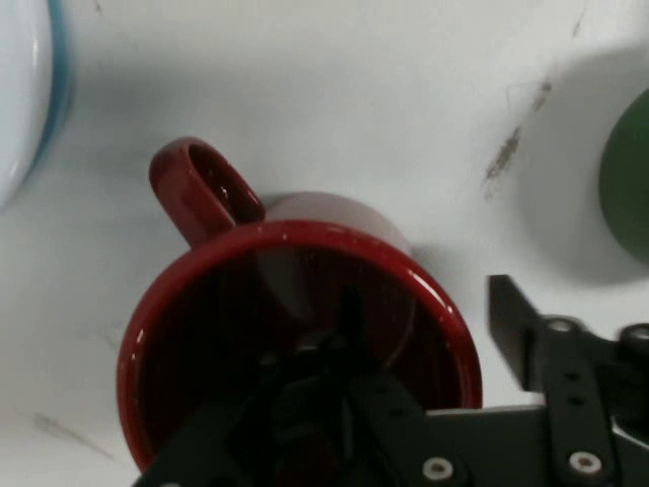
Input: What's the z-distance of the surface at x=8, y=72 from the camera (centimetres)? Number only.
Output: 22.0
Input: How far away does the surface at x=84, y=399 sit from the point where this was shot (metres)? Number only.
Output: 0.268
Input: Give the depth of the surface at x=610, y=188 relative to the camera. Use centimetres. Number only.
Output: 23.2
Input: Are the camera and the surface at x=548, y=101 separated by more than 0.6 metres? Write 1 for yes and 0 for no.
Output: 0
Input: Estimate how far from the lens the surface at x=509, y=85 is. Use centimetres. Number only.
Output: 23.1
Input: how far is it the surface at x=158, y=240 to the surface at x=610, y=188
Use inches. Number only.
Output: 7.0
